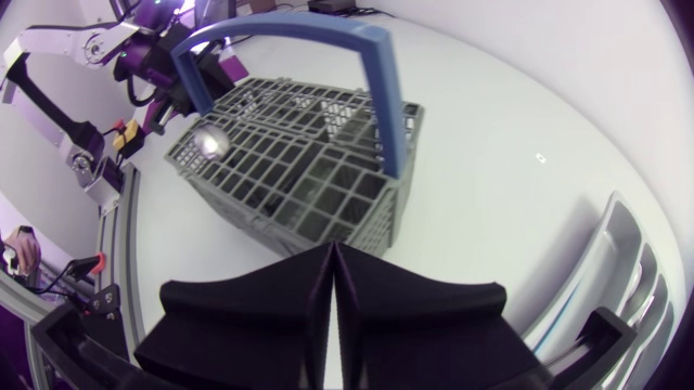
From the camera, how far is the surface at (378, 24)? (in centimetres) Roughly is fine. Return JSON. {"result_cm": 69}
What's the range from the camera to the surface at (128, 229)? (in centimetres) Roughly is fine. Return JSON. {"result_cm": 29}
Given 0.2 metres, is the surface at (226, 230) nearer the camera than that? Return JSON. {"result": false}
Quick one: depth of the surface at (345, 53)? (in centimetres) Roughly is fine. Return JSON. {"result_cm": 56}
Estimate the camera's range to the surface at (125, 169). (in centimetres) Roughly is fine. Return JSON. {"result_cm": 36}
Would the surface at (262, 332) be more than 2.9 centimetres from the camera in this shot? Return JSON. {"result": true}
